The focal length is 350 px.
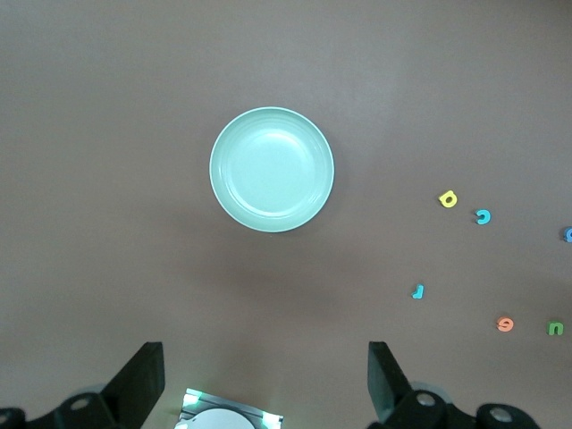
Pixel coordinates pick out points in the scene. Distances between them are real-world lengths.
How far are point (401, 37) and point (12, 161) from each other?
0.67 meters

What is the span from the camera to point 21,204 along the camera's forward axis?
604mm

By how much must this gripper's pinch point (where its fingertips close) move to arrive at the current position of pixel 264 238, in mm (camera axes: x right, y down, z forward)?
(-32, -28, 435)

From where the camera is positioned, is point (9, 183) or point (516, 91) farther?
point (9, 183)

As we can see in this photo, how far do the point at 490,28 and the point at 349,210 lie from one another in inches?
13.59

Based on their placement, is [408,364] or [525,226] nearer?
[525,226]

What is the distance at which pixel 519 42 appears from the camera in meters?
0.52

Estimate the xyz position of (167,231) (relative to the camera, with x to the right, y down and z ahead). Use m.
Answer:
(-0.212, 0.023, 0.604)

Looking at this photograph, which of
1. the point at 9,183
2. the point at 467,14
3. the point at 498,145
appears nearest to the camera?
the point at 467,14

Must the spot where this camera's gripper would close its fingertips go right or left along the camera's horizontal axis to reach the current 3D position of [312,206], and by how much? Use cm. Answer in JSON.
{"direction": "right", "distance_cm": 4.9}

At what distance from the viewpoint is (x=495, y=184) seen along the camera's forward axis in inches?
22.23

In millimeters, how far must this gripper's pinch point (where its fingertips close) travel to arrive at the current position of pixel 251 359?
530

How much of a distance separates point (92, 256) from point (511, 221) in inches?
28.79

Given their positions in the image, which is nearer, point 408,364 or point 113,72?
point 113,72

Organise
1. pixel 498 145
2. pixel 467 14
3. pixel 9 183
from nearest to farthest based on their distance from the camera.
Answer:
pixel 467 14, pixel 498 145, pixel 9 183

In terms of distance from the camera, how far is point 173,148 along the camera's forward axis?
0.57 meters

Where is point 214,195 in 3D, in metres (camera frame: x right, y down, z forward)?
(-0.126, -0.039, 0.587)

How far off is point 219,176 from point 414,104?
0.33 m

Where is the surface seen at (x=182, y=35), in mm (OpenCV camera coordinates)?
(-166, -286, 537)

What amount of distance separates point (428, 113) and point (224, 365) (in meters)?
0.57

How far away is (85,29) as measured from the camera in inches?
21.30

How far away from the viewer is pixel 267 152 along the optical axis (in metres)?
0.56

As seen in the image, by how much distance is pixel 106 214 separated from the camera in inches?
23.68

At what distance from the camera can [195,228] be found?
601 millimetres

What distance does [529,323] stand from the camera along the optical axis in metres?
0.61

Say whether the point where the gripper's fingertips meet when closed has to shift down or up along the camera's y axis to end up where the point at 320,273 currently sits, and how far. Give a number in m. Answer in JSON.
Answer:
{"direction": "down", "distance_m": 0.033}

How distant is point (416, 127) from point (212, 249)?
398 mm
